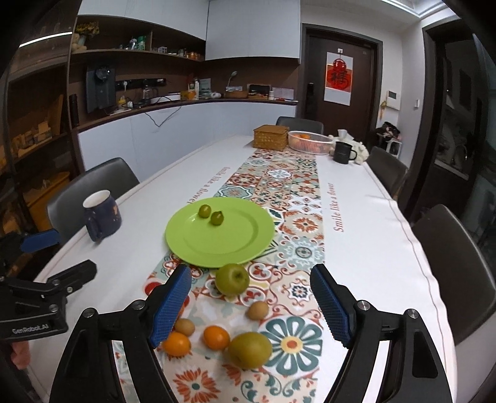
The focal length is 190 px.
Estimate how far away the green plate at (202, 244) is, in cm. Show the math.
Real span ≈ 21.4 cm
Edges: (166, 241), (273, 222)
Span in the image = sqrt((273 - 166)^2 + (241 - 222)^2) = 109 px
Distance = focal length * real span / span in the image = 190 * 21.4 / 109 = 37.3 cm
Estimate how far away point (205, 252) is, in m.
0.332
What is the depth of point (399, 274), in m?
0.290
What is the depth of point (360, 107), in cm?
178.6
